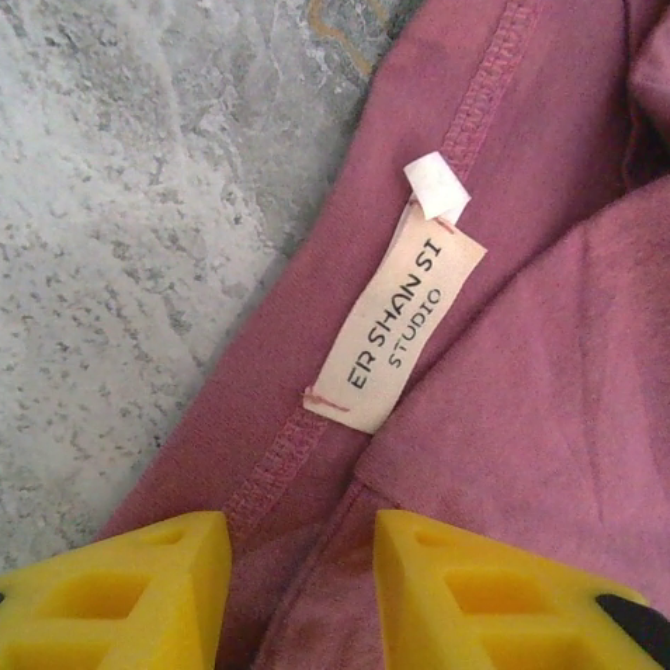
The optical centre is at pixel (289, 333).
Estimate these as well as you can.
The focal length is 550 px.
[request] Determine where the sewn label lies with respect to the gripper's fingertips, reporting x, y, z in inches with camera axes x right, y down, z forward.
[reply] (0.7, -1.4, 0.2)
